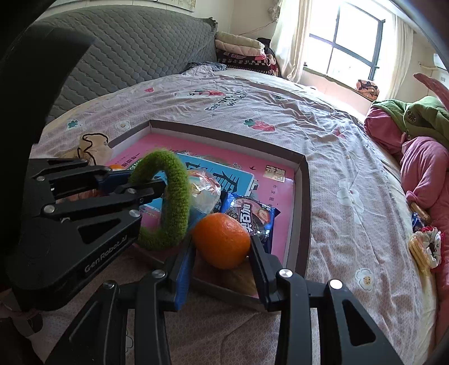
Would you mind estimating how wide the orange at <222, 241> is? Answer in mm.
Edge to edge, the orange at <222, 241> spans 38 mm.
